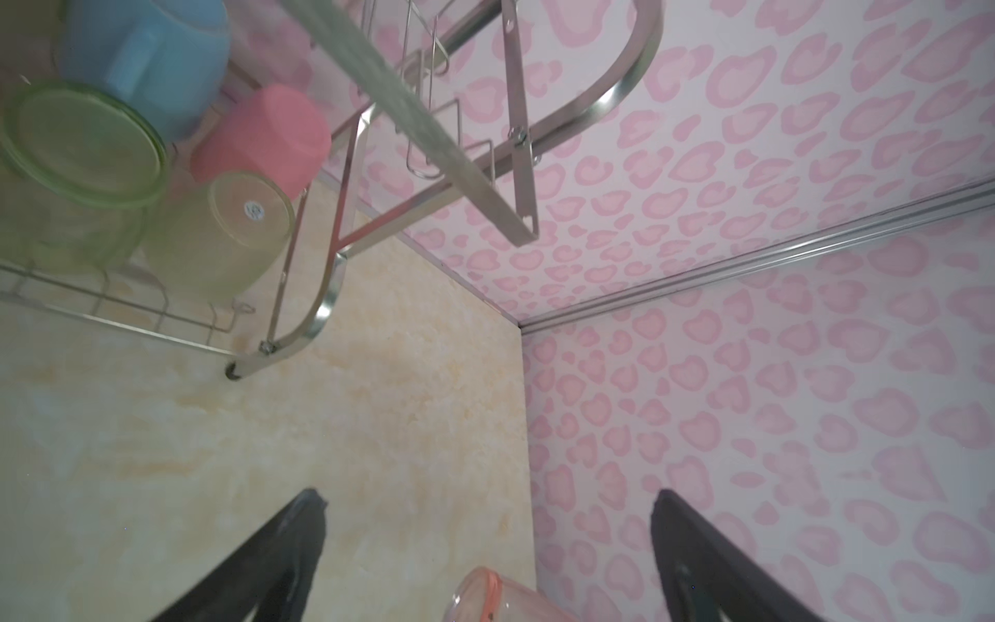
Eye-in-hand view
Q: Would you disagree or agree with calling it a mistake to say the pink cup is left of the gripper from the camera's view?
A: disagree
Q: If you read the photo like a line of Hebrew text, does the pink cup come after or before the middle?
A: after
